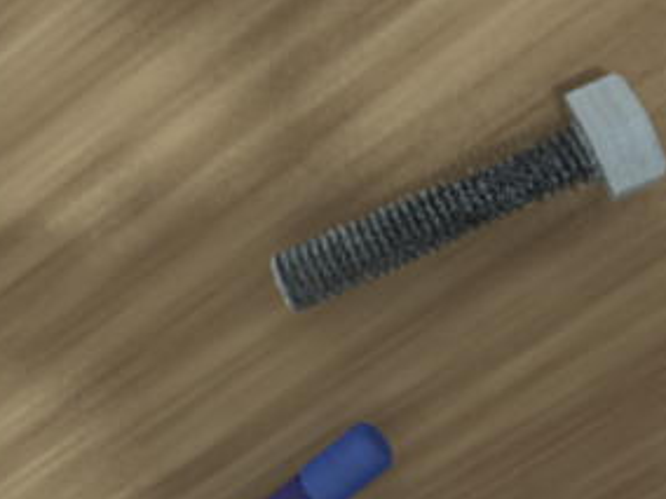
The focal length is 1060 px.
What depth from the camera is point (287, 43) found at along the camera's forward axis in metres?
0.155

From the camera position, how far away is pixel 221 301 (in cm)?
17.2

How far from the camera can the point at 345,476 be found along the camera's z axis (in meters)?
0.174

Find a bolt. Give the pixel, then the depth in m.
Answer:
(413, 228), 0.154 m

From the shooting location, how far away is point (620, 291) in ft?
0.560

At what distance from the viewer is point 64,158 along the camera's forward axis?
6.38 inches

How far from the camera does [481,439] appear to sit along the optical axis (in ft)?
0.594

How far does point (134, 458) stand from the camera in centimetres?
18.3

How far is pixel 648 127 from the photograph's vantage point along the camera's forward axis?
0.145 m
